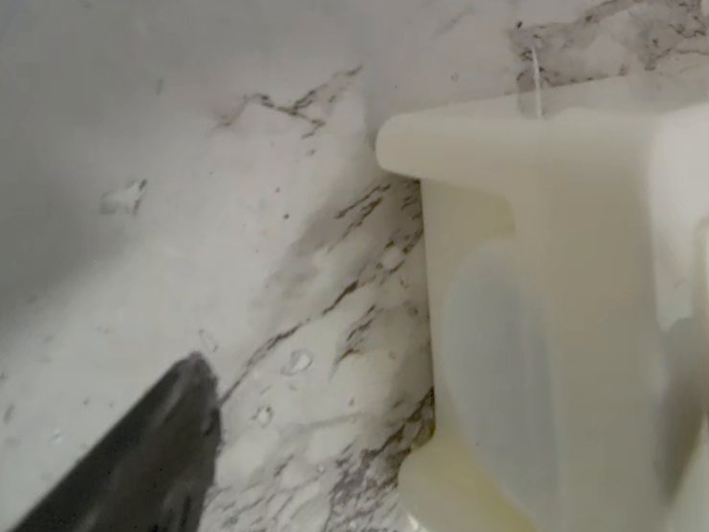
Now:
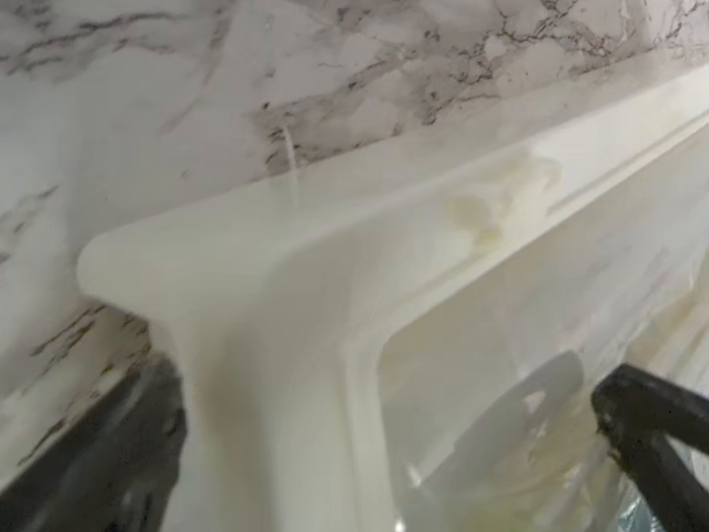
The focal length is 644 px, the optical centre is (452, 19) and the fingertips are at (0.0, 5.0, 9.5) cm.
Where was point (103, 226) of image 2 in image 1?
[396, 110]
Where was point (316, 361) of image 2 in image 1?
[685, 239]
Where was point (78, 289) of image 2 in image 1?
[377, 164]
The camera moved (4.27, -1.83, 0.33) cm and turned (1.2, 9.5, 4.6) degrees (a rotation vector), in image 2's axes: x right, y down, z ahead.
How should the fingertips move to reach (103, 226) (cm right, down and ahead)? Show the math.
Match in image 1: (396, 110)
Lens distortion: small
Corrected for the turn = (396, 110) rotated by (-1.2, -9.5, -4.6) degrees = (294, 135)
Parallax in x = 294 − 103 = 191 px
Pixels from centre = 294 − 452 = -158 px
Depth = (focal length × move right − pixels from centre × move ahead) / parallax = (644 × 4.27 − (-158) × 0.33) / 191 = (2749.88 − (-52.14)) / 191 = 2802.02 / 191 = 14.7 cm
Right of the camera ≈ -8.0 cm
Down from the camera ≈ 4.4 cm
From the fingertips = (right, down, depth) − fingertips = (-8.0, 4.4, 14.7) − (0.0, 5.0, 9.5) = (-8.0, -0.6, 5.2) cm
Between the fingers? no
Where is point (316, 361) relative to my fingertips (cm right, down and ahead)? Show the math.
Match in image 1: (685, 239)
Lens distortion: small
Corrected for the turn = (685, 239) rotated by (-1.2, -9.5, -4.6) degrees = (588, 229)
Parallax in x = 588 − 316 = 272 px
Pixels from centre = 588 − 452 = 136 px
Depth = (focal length × move right − pixels from centre × move ahead) / parallax = (644 × 4.27 − 136 × 0.33) / 272 = (2749.88 − 44.88) / 272 = 2705 / 272 = 9.9 cm
Right of the camera ≈ -2.1 cm
Down from the camera ≈ 5.0 cm
From the fingertips = (right, down, depth) − fingertips = (-2.1, 5.0, 9.9) − (0.0, 5.0, 9.5) = (-2.1, 0.0, 0.4) cm
Between the fingers? maybe
